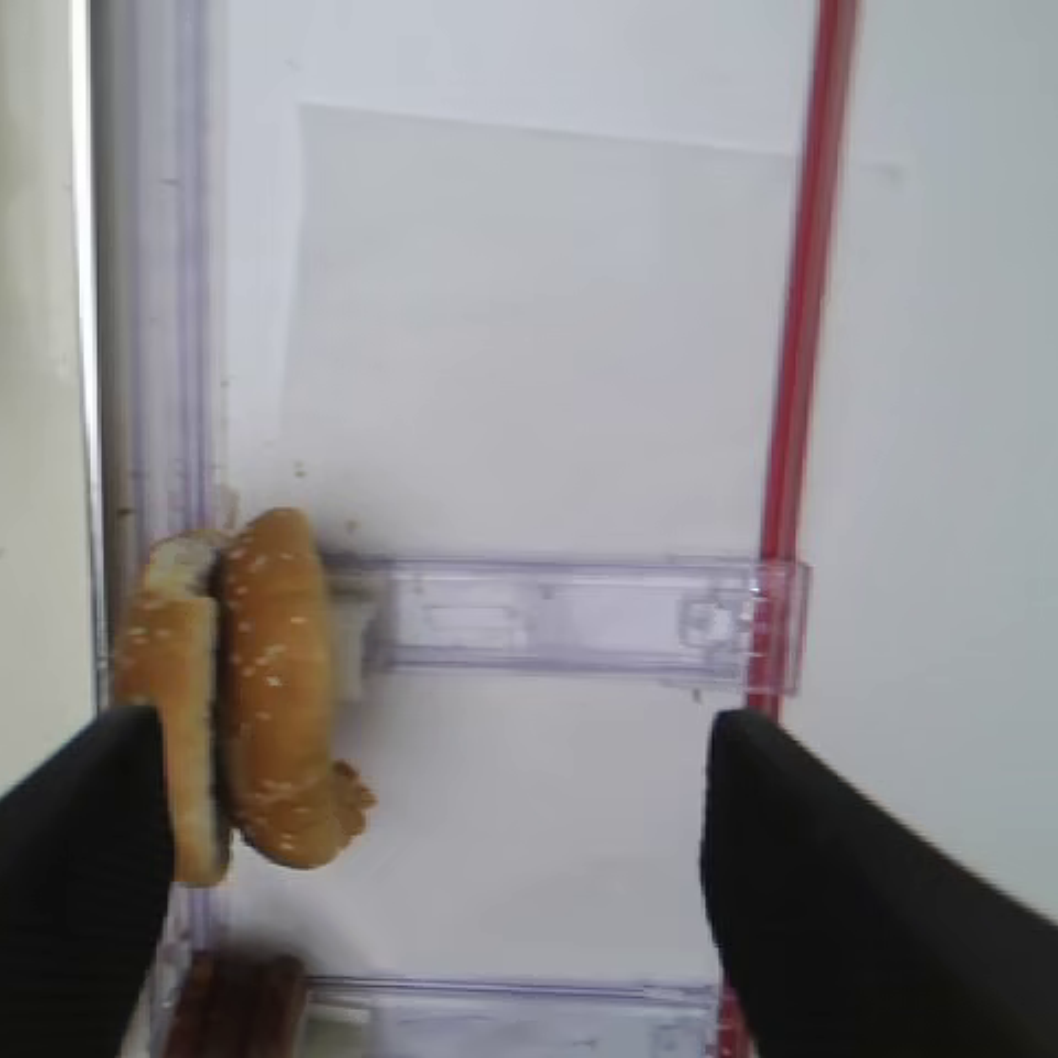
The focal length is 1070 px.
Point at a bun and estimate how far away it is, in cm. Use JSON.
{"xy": [303, 803], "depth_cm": 23.8}
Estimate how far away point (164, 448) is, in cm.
30.5
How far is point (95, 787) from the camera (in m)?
0.097
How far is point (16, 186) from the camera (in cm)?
29.0
